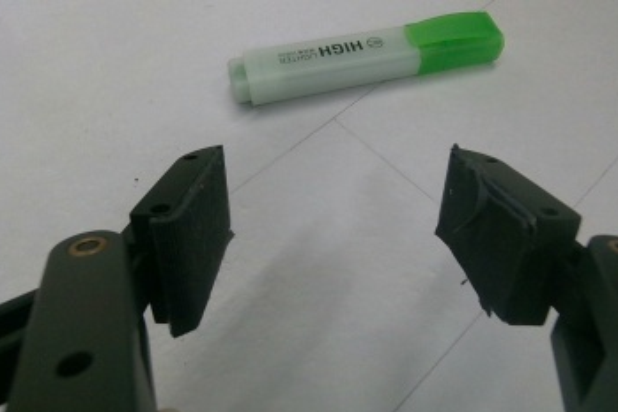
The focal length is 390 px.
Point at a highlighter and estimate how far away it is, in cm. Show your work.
Location: (280, 73)
Edge pixels: (231, 81), (500, 33)
Size in the image = sqrt((500 - 231)^2 + (81 - 33)^2) = 273 px
True size ≈ 11.9 cm
Depth = focal length * true size / size in the image = 390 * 11.9 / 273 = 17.0 cm
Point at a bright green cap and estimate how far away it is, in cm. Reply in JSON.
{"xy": [457, 39], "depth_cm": 16.5}
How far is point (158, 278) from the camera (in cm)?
8.1
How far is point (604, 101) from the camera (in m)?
0.166
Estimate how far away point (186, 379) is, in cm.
11.8
